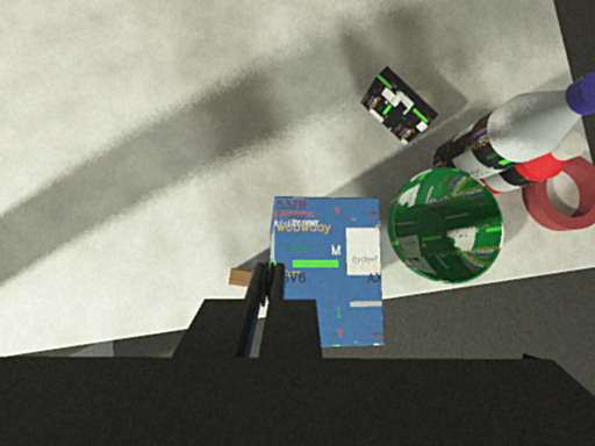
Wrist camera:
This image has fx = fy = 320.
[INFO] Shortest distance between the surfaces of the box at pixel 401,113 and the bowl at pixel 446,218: 5.5 cm
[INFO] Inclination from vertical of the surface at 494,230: 8 deg
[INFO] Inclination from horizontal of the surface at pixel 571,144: 0 deg
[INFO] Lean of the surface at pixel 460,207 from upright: 33 deg
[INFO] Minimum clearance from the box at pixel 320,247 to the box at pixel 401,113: 17.4 cm
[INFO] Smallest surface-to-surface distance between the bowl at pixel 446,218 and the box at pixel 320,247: 6.9 cm
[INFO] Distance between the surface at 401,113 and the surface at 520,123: 14.1 cm
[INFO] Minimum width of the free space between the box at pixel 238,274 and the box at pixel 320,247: 2.0 cm
